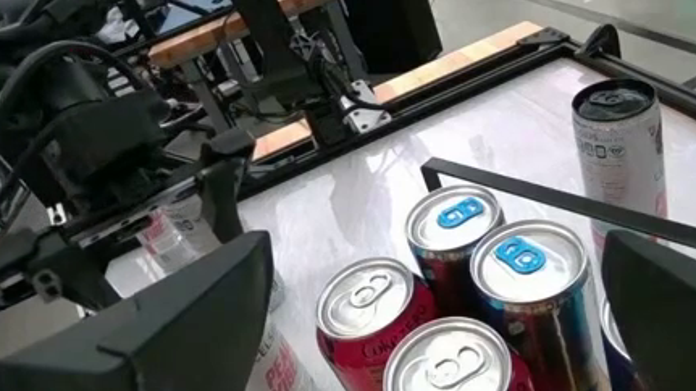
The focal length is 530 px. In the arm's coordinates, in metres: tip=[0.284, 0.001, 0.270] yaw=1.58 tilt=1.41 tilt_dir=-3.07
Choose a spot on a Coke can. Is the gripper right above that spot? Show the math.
Coke can: at (454, 215)
Where the gripper would land: below the image
Gap right in the image ≈ -0.011 m
Gap up in the image ≈ 0.143 m
Image right, in the arm's axes = (cos(yaw), sin(yaw)) = (cos(1.58), sin(1.58)) = (-0.009, 1.000)
Image up, in the arm's axes = (-sin(yaw), cos(yaw)) = (-1.000, -0.009)
Move = gap right × image right + gap up × image up = -0.011 × (-0.009, 1.000) + 0.143 × (-1.000, -0.009) = (-0.143, -0.012) m
New position = tip + move = (0.284, 0.001) + (-0.143, -0.012) = (0.141, -0.011) m
Distance to move = √((-0.143)² + (-0.012)²) = 0.144 m
Lined up (within 0.02 m)? 0.144 ≥ 0.02, so no
